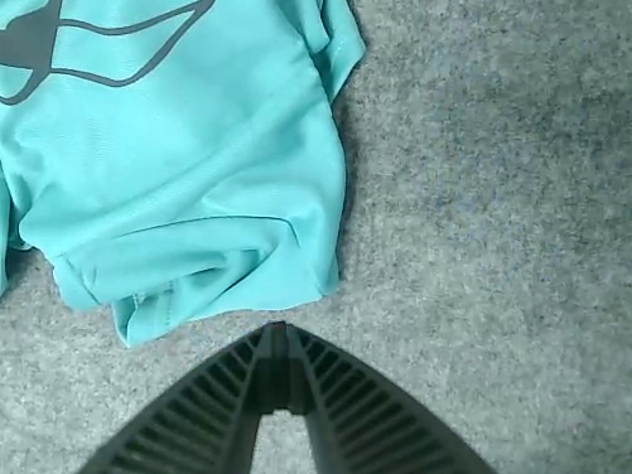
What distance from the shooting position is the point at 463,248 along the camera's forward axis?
245 millimetres

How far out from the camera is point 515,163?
0.24m

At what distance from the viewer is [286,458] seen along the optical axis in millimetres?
266

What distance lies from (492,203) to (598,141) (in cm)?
4.8

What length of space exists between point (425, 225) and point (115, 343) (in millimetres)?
156

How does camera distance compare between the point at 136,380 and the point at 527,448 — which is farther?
the point at 136,380

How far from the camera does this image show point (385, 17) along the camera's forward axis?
0.24 m

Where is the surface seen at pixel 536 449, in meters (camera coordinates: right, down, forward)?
(0.097, 0.093, 0.250)

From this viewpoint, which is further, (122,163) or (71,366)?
(71,366)

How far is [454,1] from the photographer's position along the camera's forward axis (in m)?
0.24

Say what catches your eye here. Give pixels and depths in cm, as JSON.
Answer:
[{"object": "teal shirt", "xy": [160, 141], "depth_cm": 22.5}]

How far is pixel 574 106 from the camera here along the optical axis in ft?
0.77

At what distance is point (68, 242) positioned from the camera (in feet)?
0.75

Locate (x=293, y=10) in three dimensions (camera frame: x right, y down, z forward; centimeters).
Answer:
(-0.9, -8.6, 21.8)

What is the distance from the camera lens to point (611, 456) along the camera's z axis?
24.6cm

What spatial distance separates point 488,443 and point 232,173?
0.532 ft

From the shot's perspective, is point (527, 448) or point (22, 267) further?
point (22, 267)

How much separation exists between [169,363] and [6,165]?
11.2 centimetres
